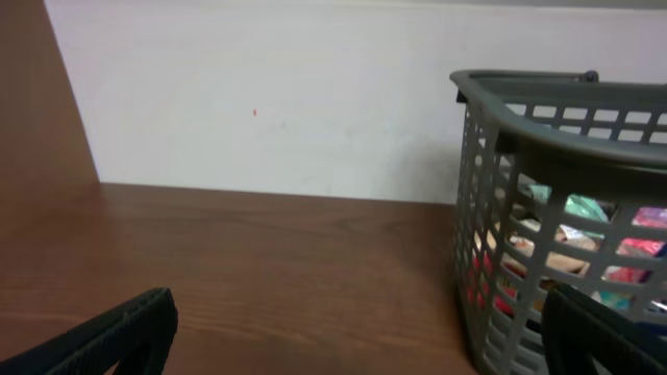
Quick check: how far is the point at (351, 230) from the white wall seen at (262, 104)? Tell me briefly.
Around 281 mm, point to point.
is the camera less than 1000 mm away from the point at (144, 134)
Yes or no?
yes
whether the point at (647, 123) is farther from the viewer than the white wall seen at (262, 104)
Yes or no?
no
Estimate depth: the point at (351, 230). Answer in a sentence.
The point at (351, 230) sits about 583 mm away.
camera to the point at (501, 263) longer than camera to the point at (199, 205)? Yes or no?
no
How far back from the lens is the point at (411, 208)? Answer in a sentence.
I'd estimate 655 mm.
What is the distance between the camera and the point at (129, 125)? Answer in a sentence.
The depth is 656 mm.
